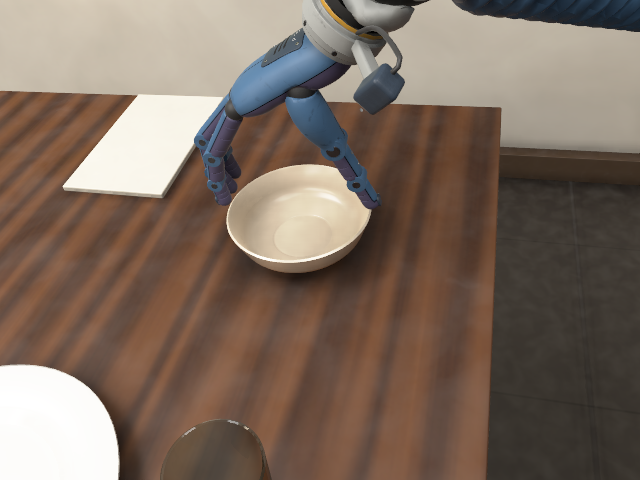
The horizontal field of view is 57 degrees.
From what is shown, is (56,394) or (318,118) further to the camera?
(56,394)

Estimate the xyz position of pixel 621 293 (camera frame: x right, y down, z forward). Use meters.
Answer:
(0.770, 0.137, 1.491)

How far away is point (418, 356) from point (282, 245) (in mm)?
192

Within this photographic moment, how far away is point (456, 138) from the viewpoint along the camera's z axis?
2.404 ft

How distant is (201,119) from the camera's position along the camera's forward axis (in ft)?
2.672

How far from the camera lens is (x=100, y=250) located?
65.6 centimetres

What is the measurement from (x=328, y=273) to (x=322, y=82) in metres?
0.223

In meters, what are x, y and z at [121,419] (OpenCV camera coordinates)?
(-0.170, 0.154, 0.500)

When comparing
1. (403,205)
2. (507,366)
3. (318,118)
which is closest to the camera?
(318,118)

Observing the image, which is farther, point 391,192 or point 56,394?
point 391,192

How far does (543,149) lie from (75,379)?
161.8 centimetres

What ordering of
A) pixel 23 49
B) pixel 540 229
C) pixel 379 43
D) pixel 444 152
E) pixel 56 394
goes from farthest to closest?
pixel 23 49, pixel 540 229, pixel 444 152, pixel 56 394, pixel 379 43

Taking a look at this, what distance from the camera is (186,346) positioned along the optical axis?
54.8 centimetres

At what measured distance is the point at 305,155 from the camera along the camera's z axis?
742 millimetres

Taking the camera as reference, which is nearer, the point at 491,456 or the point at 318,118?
the point at 318,118

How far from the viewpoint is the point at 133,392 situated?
518 mm

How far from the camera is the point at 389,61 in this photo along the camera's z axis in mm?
1712

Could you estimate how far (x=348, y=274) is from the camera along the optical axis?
59.0 centimetres

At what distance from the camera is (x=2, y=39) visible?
1987 mm

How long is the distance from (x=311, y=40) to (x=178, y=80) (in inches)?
64.59

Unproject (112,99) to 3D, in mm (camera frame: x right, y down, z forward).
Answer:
(-319, -216, 898)

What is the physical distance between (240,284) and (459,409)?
248mm

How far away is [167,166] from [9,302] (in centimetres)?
24.4
